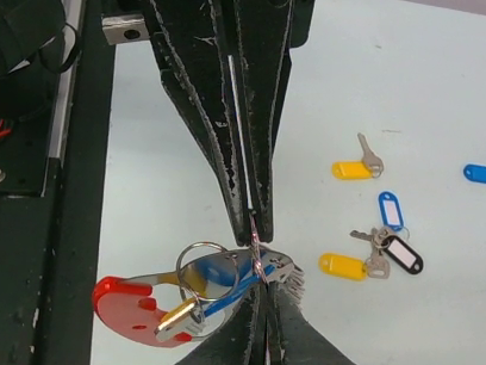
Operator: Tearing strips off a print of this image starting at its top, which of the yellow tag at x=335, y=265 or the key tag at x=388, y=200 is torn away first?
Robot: the key tag
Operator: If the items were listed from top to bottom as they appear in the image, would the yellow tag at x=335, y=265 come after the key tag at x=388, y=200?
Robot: yes
